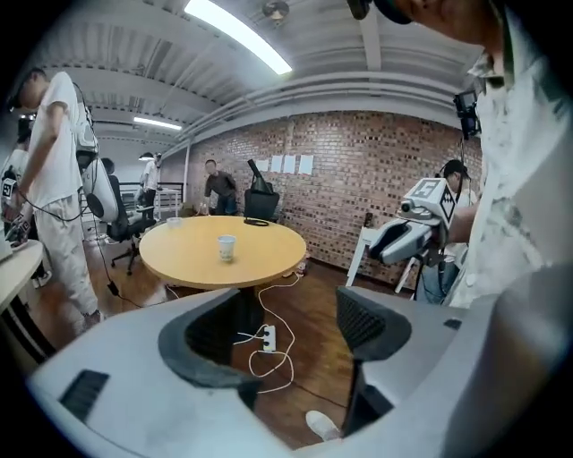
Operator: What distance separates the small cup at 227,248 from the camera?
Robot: Approximately 47.3 centimetres.
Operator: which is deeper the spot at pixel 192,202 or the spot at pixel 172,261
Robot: Looks like the spot at pixel 192,202.
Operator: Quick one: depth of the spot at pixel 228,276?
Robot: Close to 38.1 centimetres.
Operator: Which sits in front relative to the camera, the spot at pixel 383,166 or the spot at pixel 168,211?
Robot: The spot at pixel 383,166 is in front.
